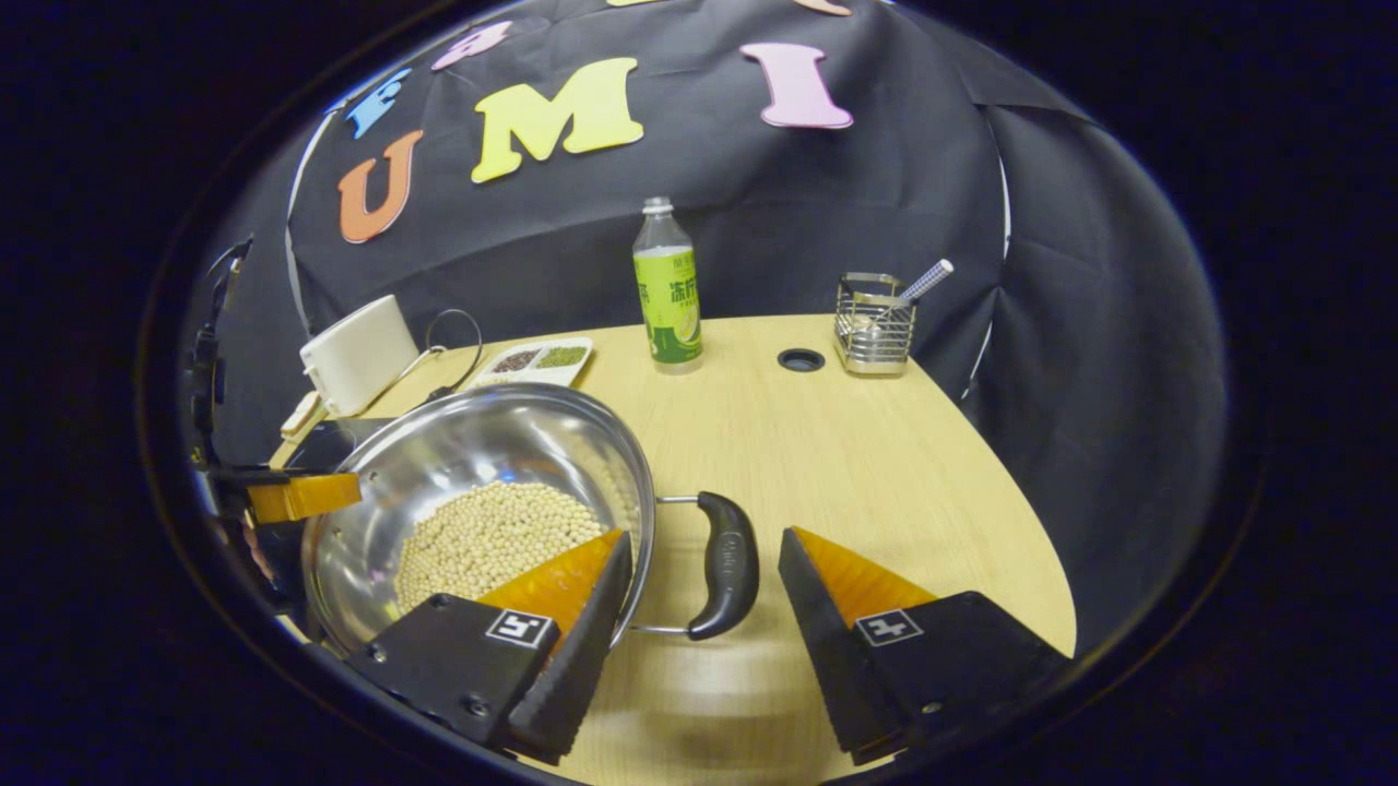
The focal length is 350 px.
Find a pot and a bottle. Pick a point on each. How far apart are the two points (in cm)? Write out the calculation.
Pot: pixel (492, 459), depth ~ 24.2 cm
Bottle: pixel (668, 289), depth ~ 33.4 cm
Gap across the image ~ 22.4 cm
Depth gap = 33.4 - 24.2 = 9.2 cm
Distance = sqrt(gap across the image**2 + depth gap**2) = sqrt(22.4**2 + 9.2**2) = 24.2 cm
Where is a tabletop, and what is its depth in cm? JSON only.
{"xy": [874, 459], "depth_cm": 24.6}
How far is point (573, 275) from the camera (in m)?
0.58
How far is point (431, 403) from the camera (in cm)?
22.8
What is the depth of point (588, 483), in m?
0.22
